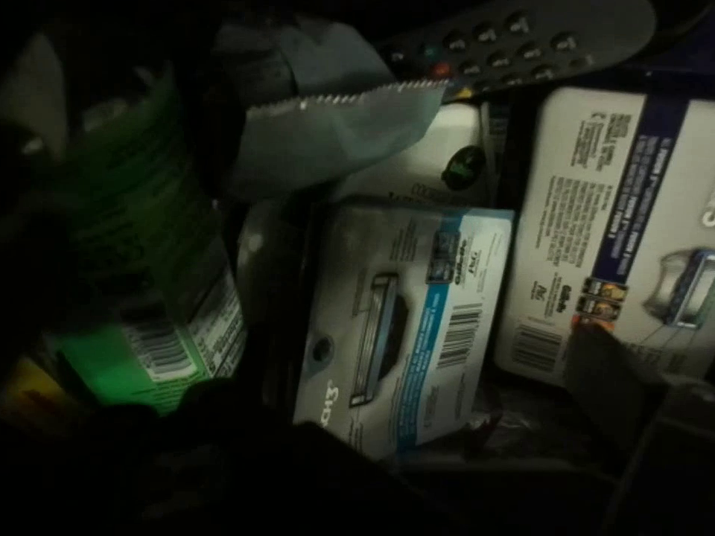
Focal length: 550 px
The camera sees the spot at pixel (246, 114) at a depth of 14.5 cm.
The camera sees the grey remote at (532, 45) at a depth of 19.8 cm.
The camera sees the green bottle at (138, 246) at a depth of 14.1 cm.
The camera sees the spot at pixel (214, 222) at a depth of 17.4 cm.
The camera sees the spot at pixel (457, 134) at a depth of 24.8 cm.
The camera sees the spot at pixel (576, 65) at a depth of 20.1 cm.
